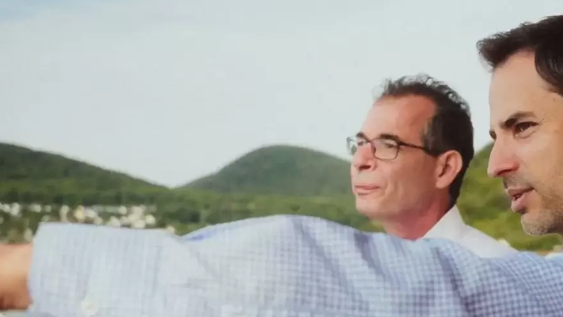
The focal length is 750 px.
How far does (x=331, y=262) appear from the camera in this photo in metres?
0.48

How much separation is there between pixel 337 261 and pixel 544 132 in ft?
1.69

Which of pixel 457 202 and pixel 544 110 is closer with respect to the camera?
pixel 544 110

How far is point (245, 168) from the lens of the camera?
42.8 inches

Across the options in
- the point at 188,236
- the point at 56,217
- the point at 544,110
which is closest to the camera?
the point at 188,236

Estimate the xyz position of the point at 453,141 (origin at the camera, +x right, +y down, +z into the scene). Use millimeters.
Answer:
(254, -25, 1100)

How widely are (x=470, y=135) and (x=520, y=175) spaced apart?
0.17 metres

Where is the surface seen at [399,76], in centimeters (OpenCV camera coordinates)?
(18, -12, 111)

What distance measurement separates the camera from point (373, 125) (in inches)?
43.3

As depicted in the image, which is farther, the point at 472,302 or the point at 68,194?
the point at 68,194

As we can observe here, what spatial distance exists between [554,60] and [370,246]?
518 millimetres

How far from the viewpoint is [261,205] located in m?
1.09

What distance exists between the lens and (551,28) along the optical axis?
3.08 ft

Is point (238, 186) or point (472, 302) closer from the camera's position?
point (472, 302)

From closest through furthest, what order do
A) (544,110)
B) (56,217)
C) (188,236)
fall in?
(188,236), (544,110), (56,217)

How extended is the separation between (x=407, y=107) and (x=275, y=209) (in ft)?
0.81

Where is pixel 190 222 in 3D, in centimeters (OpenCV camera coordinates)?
(-13, 9, 107)

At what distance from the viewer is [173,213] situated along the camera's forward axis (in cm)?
107

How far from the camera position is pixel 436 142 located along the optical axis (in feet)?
3.61

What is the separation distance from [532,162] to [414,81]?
0.83ft

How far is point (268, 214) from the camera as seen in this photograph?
107 centimetres

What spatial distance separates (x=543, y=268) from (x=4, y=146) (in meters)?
0.82

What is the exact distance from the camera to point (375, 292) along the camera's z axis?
0.47m
